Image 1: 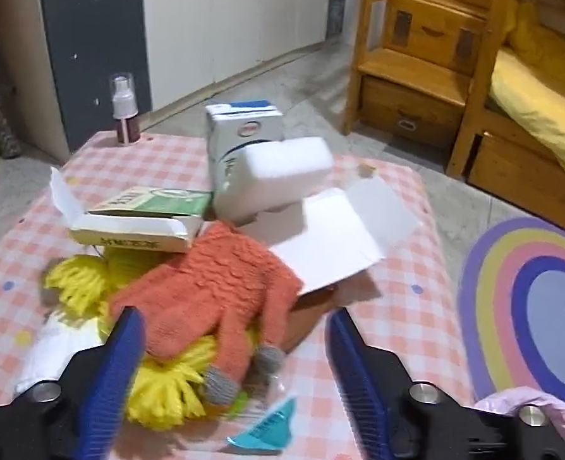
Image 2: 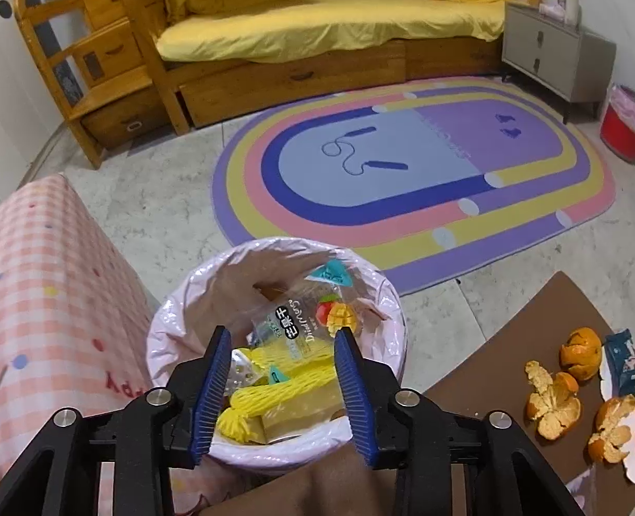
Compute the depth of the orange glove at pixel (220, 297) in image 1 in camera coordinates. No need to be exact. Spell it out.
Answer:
twenty-four centimetres
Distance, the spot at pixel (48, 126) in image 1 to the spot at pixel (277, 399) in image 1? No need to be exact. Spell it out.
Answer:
one hundred twenty-four centimetres
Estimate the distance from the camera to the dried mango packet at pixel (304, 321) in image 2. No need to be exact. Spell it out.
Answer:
forty centimetres
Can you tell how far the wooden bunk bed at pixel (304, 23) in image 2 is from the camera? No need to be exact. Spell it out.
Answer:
ninety-six centimetres
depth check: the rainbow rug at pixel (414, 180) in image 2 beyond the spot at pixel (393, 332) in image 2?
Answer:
yes
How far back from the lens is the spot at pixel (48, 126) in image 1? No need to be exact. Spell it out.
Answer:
one hundred ten centimetres
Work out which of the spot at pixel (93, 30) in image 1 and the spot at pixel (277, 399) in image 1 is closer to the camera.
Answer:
the spot at pixel (277, 399) in image 1
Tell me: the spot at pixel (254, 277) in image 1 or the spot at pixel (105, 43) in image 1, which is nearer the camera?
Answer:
the spot at pixel (254, 277) in image 1
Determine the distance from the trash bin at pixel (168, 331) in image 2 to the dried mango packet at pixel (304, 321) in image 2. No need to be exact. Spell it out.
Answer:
seventeen centimetres
